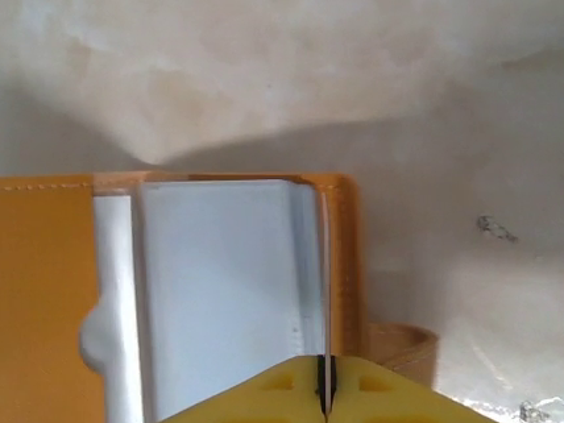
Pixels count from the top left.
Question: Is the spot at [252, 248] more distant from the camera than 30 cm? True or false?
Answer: False

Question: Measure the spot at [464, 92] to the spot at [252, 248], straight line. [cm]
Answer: Around 7.3 cm

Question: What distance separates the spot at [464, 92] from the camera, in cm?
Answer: Around 13.9 cm

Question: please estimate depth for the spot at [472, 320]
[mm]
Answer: Around 146 mm

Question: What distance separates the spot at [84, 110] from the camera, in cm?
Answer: Around 18.5 cm

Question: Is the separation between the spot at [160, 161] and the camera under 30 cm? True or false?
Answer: True

